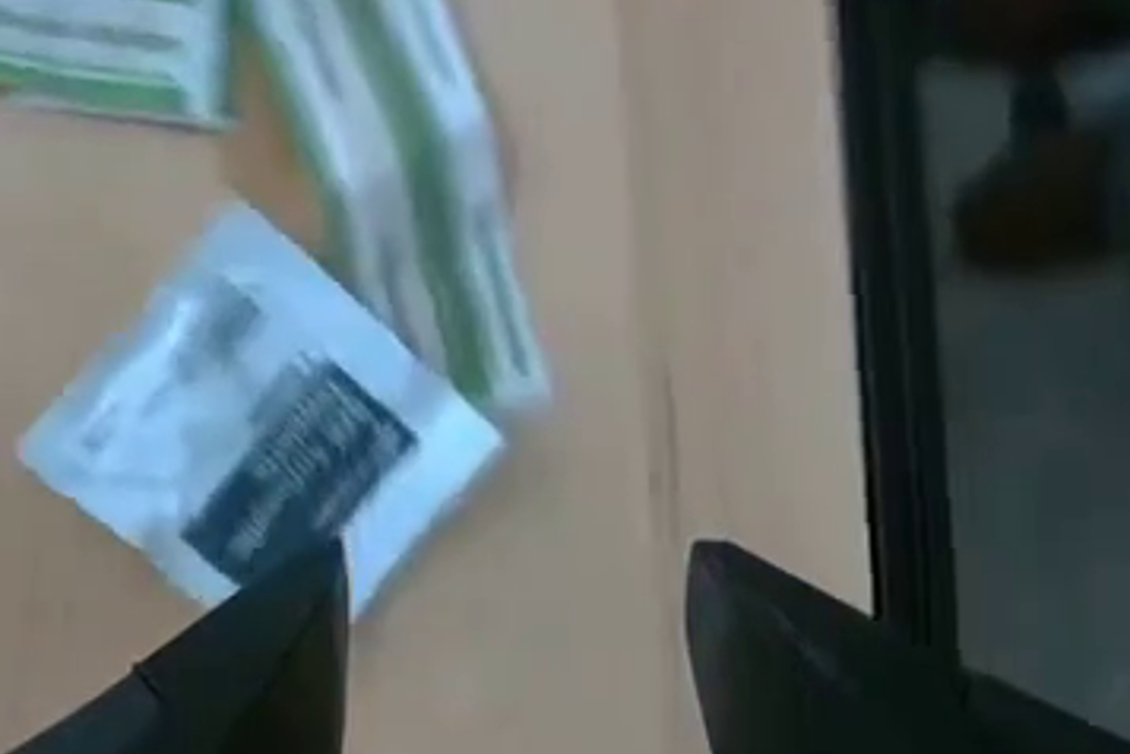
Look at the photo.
- right or left: to end up in the horizontal centre of the frame, which way does the wipe packet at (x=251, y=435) move?
(A) left
(B) right
- B
- With respect to the image's vertical axis, is the green-and-white bandage strip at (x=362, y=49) displaced down or up from the wipe packet?
(A) up
(B) down
- A
- With the wrist camera held in place, toward which side should the green-and-white bandage strip be moved to centre it horizontally in the image?
(A) left
(B) right
- B
- Quick check: is the wipe packet less than 10 cm wide?
(A) No
(B) Yes
- B
